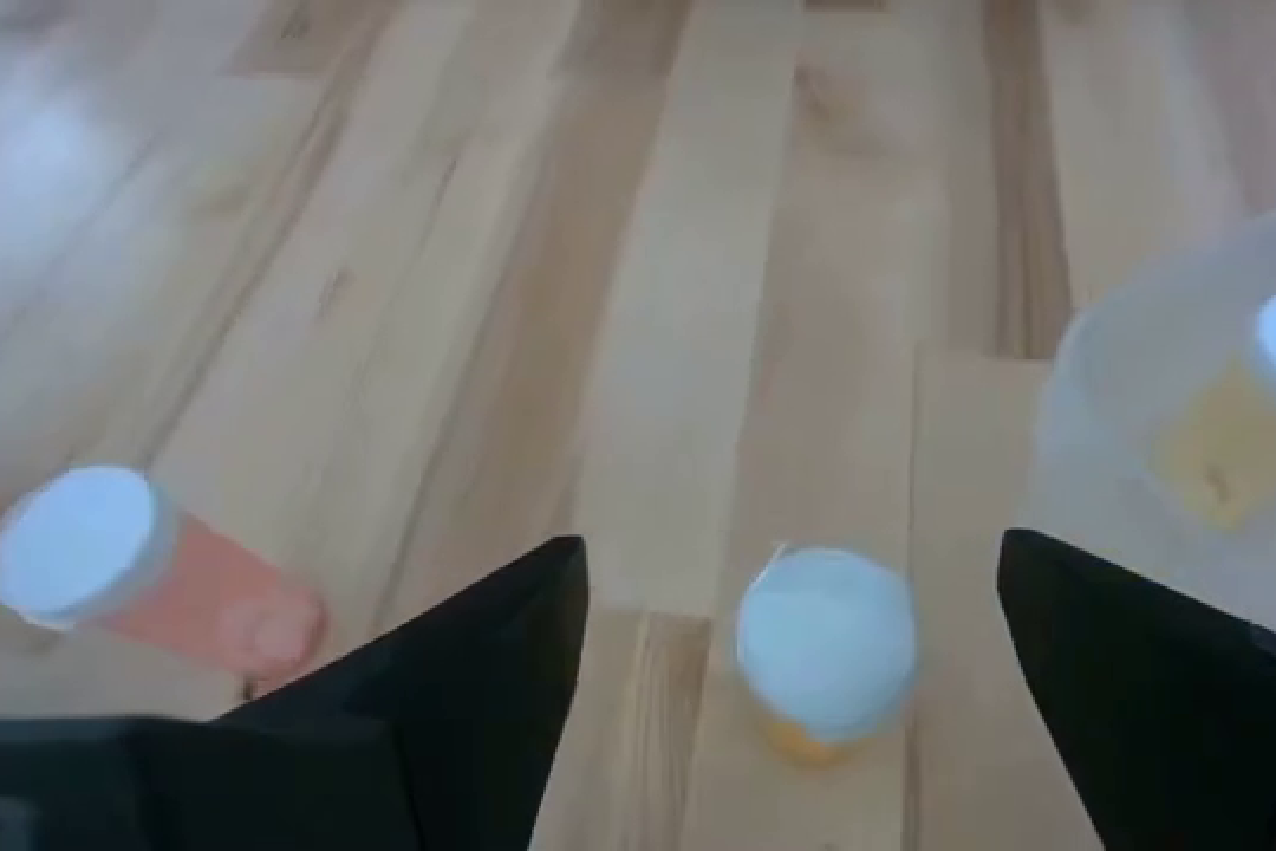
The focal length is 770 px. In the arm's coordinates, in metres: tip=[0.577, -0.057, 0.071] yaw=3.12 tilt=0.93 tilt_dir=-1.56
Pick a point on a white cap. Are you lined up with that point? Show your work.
White cap: pixel (828, 644)
Spot straight below the gripper: (787, 580)
Offset right in the image ≈ 0.006 m
Offset up in the image ≈ -0.010 m
Image right, in the arm's axes = (cos(yaw), sin(yaw)) = (cos(3.12), sin(3.12)) = (-1.000, 0.022)
Image up, in the arm's axes = (-sin(yaw), cos(yaw)) = (-0.022, -1.000)
Move = offset right × image right + offset up × image up = 0.006 × (-1.000, 0.022) + (-0.010) × (-0.022, -1.000) = (-0.006, 0.010) m
Target = tip + move = (0.577, -0.057) + (-0.006, 0.010) = (0.571, -0.047) m
Length of the move = √((-0.006)² + 0.010²) = 0.012 m
Lined up (within 0.02 m)? 0.012 < 0.02, so yes
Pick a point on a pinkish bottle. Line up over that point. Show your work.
Pinkish bottle: pixel (131, 570)
Spot straight below the gripper: (787, 580)
Offset right in the image ≈ -0.106 m
Offset up in the image ≈ 0.005 m
Image right, in the arm's axes = (cos(yaw), sin(yaw)) = (cos(3.12), sin(3.12)) = (-1.000, 0.022)
Image up, in the arm's axes = (-sin(yaw), cos(yaw)) = (-0.022, -1.000)
Move = offset right × image right + offset up × image up = -0.106 × (-1.000, 0.022) + 0.005 × (-0.022, -1.000) = (0.106, -0.007) m
Target = tip + move = (0.577, -0.057) + (0.106, -0.007) = (0.683, -0.064) m
Length of the move = √(0.106² + (-0.007)²) = 0.106 m
Already lined up (within 0.02 m)? 0.106 ≥ 0.02, so no
